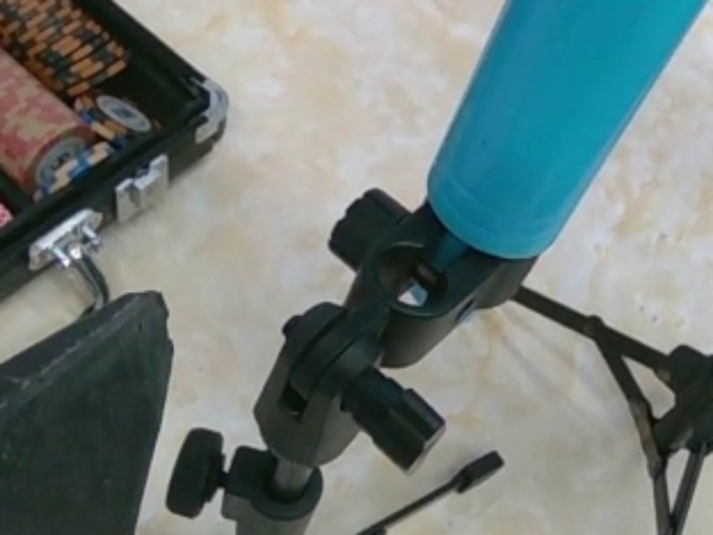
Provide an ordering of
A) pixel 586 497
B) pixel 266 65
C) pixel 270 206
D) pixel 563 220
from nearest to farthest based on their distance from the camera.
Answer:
pixel 563 220 < pixel 586 497 < pixel 270 206 < pixel 266 65

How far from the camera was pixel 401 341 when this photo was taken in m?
0.20

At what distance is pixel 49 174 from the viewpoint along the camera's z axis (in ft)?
1.40

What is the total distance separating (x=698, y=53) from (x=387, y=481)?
1.134ft

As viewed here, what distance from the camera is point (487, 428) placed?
43.7 cm

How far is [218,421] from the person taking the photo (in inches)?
16.44

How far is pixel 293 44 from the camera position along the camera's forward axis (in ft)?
1.75

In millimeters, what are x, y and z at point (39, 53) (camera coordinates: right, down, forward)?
(-143, -98, 454)

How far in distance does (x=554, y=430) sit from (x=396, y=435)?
0.28 meters

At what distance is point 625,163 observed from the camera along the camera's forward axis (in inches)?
21.04

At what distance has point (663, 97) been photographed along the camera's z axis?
1.865ft

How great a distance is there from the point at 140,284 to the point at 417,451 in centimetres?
28.4

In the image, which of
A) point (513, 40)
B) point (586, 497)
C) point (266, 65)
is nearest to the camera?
point (513, 40)

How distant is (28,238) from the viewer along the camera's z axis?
15.87 inches

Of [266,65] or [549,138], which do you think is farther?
[266,65]

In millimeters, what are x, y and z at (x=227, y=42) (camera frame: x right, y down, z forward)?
(-68, -121, 527)

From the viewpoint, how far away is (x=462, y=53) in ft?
1.82

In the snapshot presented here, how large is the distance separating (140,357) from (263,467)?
115mm

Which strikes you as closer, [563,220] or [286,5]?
[563,220]

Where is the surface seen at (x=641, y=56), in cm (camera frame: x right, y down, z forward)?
(5.0, -3.7, 16.6)

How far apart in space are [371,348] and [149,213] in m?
0.30

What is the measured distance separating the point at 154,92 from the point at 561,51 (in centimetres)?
33.4

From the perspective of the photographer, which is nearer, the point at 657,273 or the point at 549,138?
the point at 549,138
